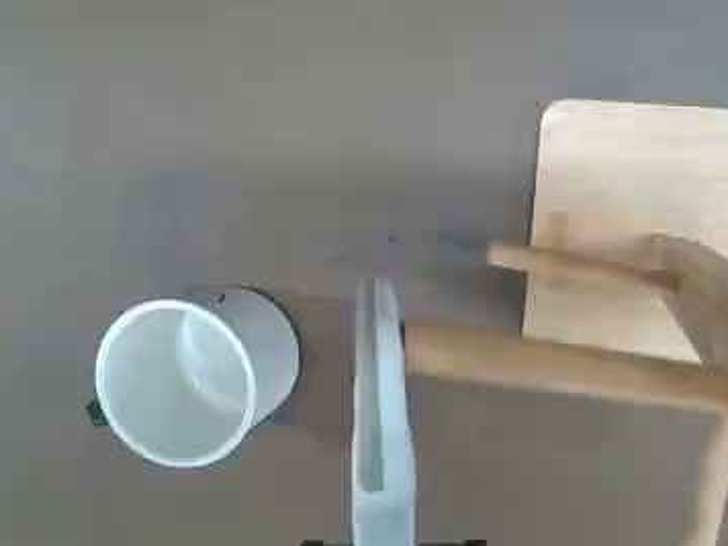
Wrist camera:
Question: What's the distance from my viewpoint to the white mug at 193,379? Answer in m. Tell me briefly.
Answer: The estimated depth of the white mug at 193,379 from the camera is 0.527 metres.

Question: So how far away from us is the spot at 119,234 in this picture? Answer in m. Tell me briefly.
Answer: Along the camera's viewing axis, the spot at 119,234 is 0.536 metres out.

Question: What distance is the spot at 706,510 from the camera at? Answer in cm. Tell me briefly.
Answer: The distance between the lens and the spot at 706,510 is 22.8 centimetres.

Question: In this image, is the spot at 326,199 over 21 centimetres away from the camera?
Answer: Yes

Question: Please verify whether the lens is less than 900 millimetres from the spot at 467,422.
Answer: Yes

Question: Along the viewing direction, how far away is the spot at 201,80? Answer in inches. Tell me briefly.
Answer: From the viewpoint of this photo, the spot at 201,80 is 20.0 inches away.

